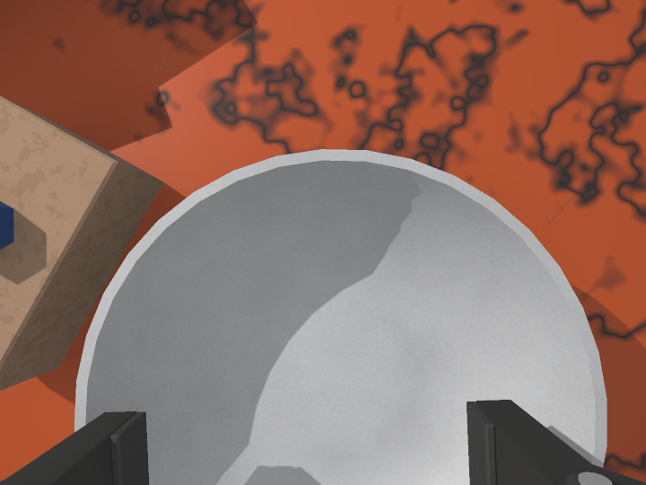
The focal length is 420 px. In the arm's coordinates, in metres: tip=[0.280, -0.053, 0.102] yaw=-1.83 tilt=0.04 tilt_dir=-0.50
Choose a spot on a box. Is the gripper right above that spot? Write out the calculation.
Box: at (58, 235)
Where the gripper would land: (312, 403)
Error right in the picture ≈ -0.067 m
Error up in the picture ≈ 0.059 m
Picture right, in the arm's axes = (cos(yaw), sin(yaw)) = (cos(-1.83), sin(-1.83)) = (-0.256, -0.967)
Picture up, in the arm's axes = (-sin(yaw), cos(yaw)) = (0.967, -0.256)
Move = error right · picture right + error up · picture up = -0.067 · (-0.256, -0.967) + 0.059 · (0.967, -0.256) = (0.074, 0.050) m
New position = tip + move = (0.280, -0.053) + (0.074, 0.050) = (0.354, -0.003) m
Length of the move = √(0.074² + 0.050²) = 0.089 m
Lined up (within 0.02 m)? 0.089 ≥ 0.02, so no
